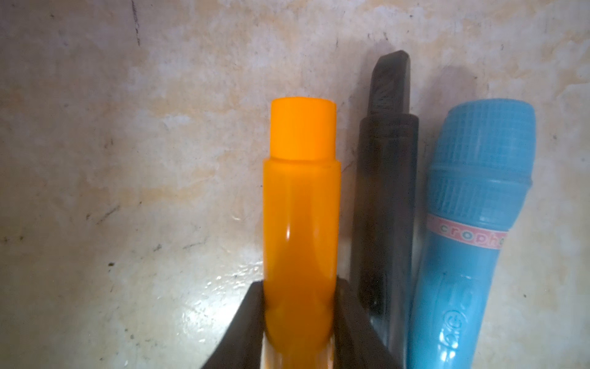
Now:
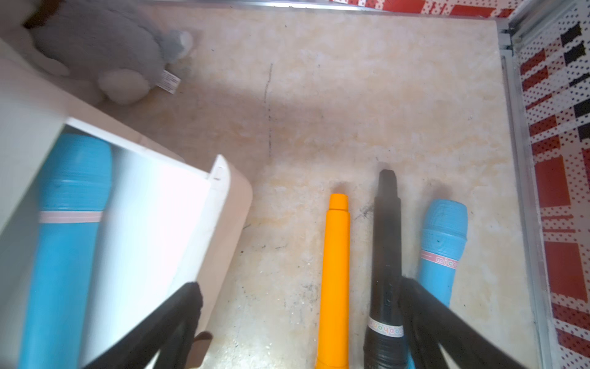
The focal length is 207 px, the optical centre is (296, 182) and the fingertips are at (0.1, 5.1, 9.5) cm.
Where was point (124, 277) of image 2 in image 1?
out of view
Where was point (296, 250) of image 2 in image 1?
[229, 246]
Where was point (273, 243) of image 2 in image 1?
[176, 239]
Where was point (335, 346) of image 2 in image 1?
out of view
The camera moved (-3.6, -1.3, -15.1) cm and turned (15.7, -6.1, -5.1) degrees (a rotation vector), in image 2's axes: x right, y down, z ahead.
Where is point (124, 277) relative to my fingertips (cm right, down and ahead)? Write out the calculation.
Match in image 1: out of view, so can't triangulate
Estimated depth ≈ 18.8 cm
Right of the camera ≈ -15.7 cm
Down from the camera ≈ 8.1 cm
From the fingertips = (right, down, depth) − fingertips = (-15.7, 8.1, 18.8) − (0.1, 5.1, 9.5) = (-15.8, 3.0, 9.3) cm
Between the fingers? no
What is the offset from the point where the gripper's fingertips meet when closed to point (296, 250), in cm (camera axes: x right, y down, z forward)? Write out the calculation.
Match in image 1: (229, 246)
Lens distortion: small
Corrected for the turn = (229, 246) rotated by (-15.7, 6.1, 5.1) degrees = (237, 306)
Shift in x = 237 − 296 = -59 px
Pixels from centre = 237 − 296 = -59 px
Depth = (focal length × move right − pixels from centre × move ahead) ÷ shift = (207 × (-3.6) − (-59) × (-15.1)) ÷ (-59) = (-745.2 − 890.9) ÷ (-59) = -1636.1 ÷ (-59) = 27.7 cm
Right of the camera ≈ 0.1 cm
Down from the camera ≈ 8.6 cm
From the fingertips = (right, down, depth) − fingertips = (0.1, 8.6, 27.7) − (0.1, 5.1, 9.5) = (0.0, 3.5, 18.2) cm
Between the fingers? no
